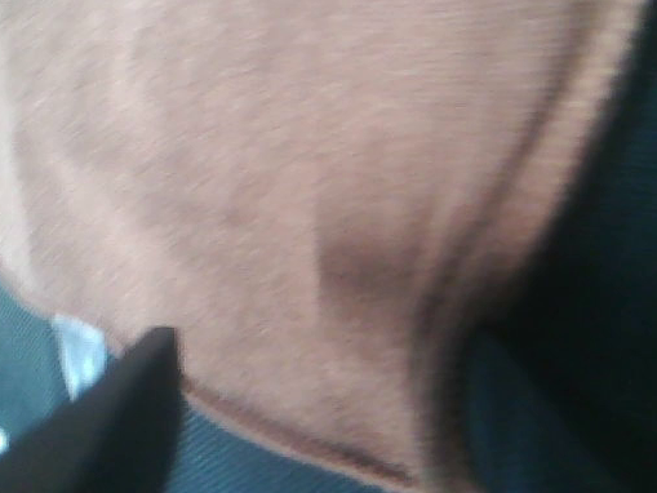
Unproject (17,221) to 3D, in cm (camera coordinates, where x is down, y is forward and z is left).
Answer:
(-0.7, 18.8, 9.0)

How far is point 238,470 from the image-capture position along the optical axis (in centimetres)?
16.5

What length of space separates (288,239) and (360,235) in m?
0.018

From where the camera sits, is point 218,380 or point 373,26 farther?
point 218,380

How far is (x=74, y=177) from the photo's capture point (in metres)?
0.165

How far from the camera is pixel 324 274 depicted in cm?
12.4

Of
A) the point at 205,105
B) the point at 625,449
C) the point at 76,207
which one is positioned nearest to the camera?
the point at 625,449

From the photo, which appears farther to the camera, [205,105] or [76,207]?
[76,207]

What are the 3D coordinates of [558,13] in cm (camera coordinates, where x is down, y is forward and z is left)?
(-3.1, 8.5, -3.1)

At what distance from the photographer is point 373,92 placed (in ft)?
0.348

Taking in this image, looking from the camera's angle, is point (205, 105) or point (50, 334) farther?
point (50, 334)

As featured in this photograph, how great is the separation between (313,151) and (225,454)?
88 millimetres

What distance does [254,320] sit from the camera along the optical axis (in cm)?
14.0

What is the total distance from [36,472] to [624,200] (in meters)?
0.083

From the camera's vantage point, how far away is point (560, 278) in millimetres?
100

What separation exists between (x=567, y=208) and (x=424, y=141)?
0.93 inches

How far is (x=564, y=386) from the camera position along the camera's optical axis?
9.3 centimetres

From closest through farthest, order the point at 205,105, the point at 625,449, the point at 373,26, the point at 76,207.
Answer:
the point at 625,449 → the point at 373,26 → the point at 205,105 → the point at 76,207

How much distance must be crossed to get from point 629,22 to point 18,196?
0.534 feet

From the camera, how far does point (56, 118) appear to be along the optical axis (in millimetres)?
161

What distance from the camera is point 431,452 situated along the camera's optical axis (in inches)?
4.73

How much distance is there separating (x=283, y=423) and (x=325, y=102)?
0.241 ft

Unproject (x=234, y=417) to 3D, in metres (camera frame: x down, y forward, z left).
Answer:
(0.040, 0.156, 0.022)
